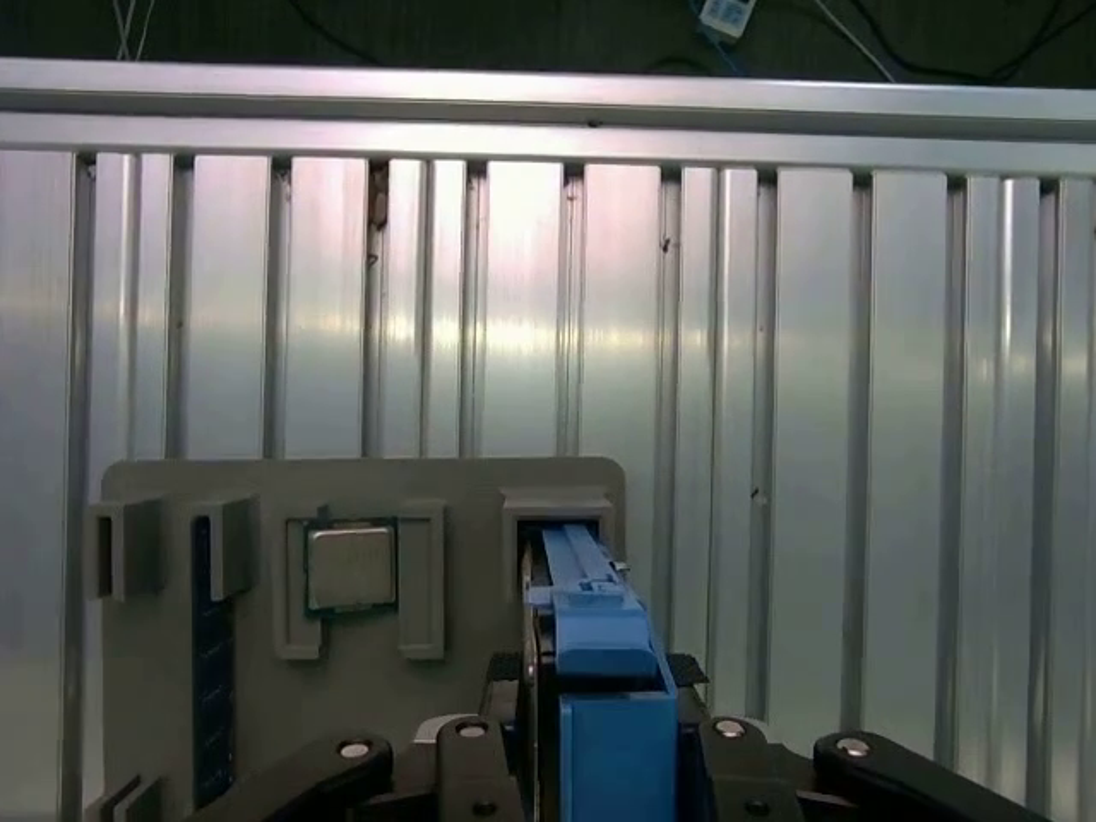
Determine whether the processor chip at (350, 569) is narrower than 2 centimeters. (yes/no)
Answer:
no
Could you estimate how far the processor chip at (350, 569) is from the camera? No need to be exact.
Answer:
Maybe 10 inches.
